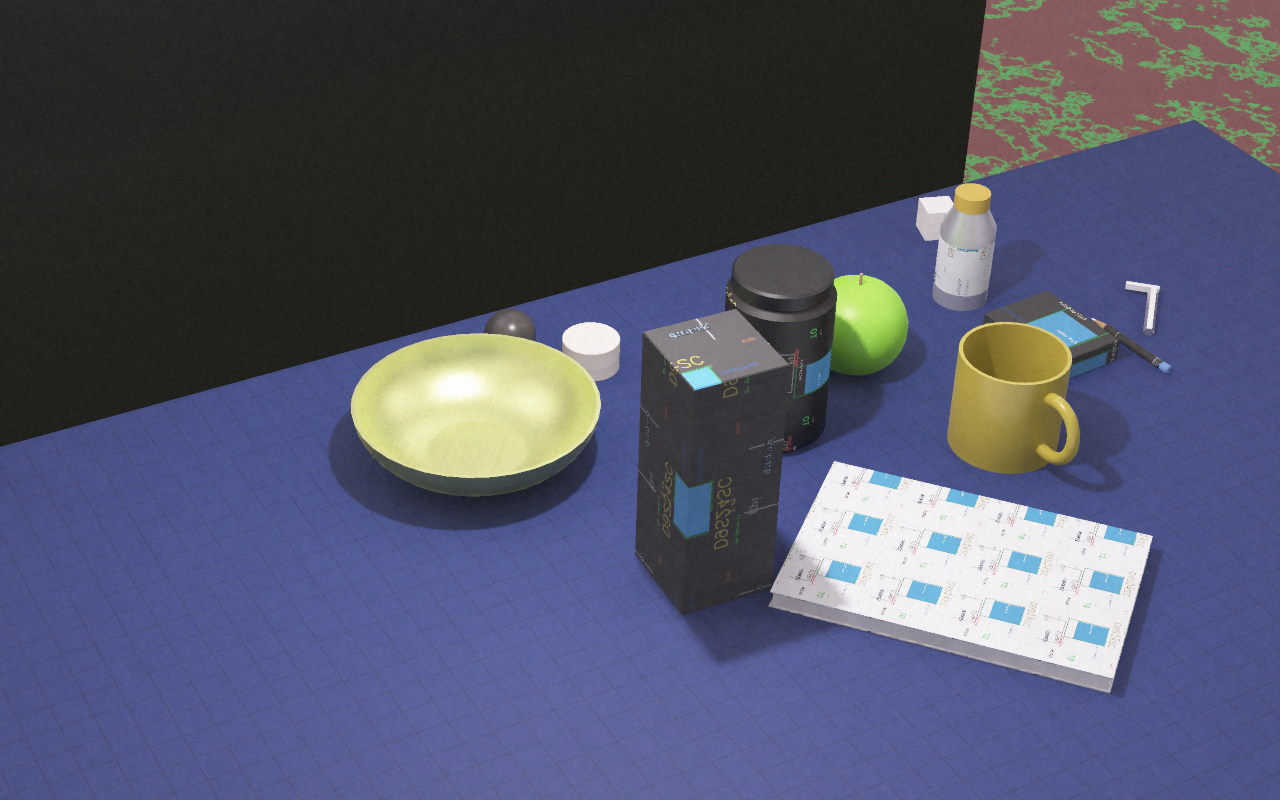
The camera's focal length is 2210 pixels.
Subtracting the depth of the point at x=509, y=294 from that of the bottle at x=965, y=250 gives -0.48 m.
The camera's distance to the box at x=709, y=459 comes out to 1.48 m.
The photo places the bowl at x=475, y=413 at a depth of 1.74 m.
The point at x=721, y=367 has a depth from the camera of 1.47 m.
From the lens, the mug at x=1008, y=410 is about 1.67 m away.
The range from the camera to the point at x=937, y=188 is 2.58 m.
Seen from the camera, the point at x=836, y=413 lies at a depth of 1.76 m.
